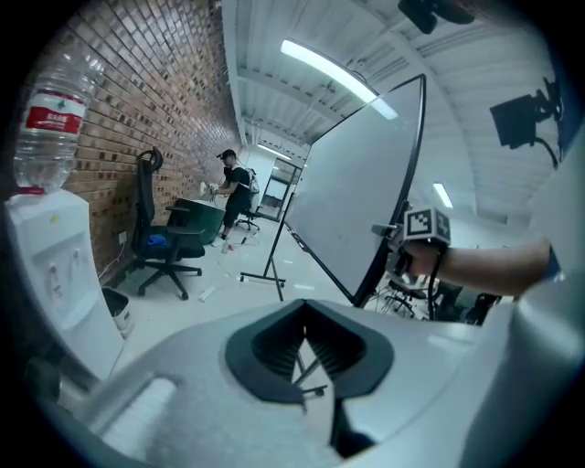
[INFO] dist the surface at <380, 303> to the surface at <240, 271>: 2.2 metres.
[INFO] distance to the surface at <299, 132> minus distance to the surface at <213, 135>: 1.2 metres.
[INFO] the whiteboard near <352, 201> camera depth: 0.5 metres.
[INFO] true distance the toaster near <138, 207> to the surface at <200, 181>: No toaster visible.
